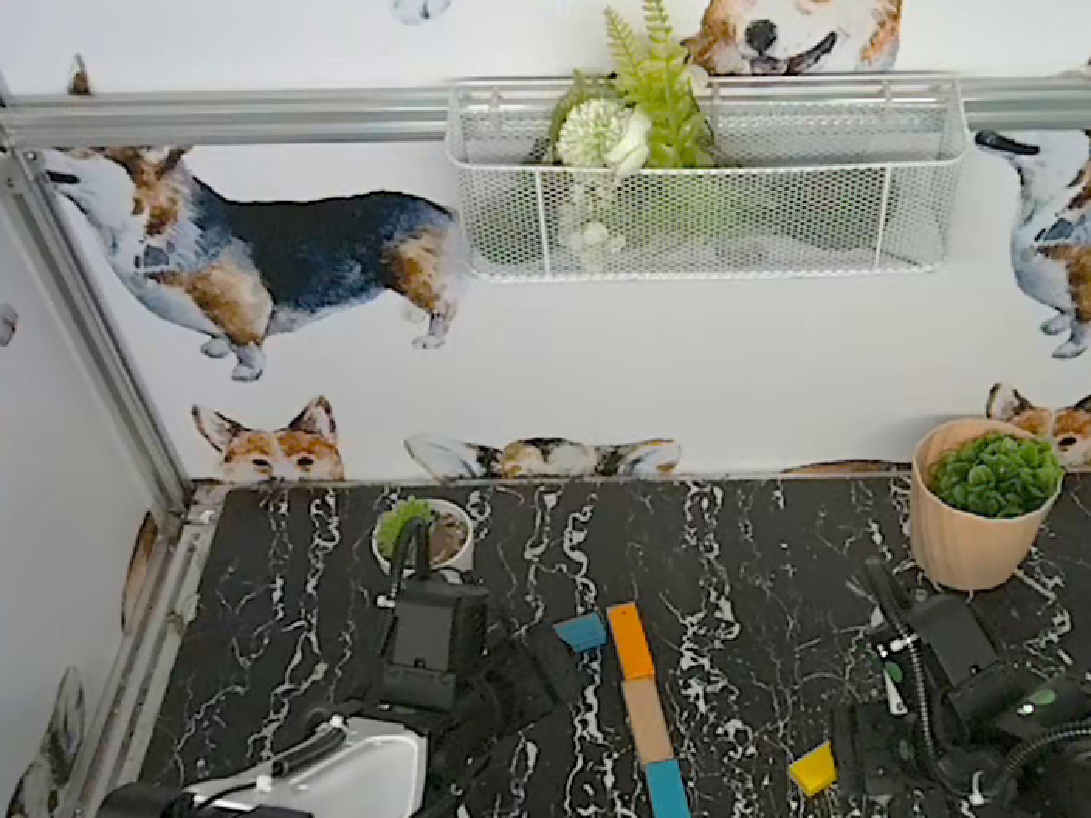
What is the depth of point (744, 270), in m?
0.931
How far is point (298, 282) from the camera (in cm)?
108.4
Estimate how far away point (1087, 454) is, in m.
1.283
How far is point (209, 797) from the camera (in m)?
0.532
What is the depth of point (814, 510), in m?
1.221
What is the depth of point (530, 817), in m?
0.988
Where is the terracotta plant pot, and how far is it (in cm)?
(981, 493), 107.7 cm
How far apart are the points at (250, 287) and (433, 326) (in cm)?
17.0
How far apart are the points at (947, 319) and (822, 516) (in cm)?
23.5
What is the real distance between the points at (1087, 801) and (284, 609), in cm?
80.6
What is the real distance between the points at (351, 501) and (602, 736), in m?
0.414
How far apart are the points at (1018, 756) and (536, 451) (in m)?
0.751
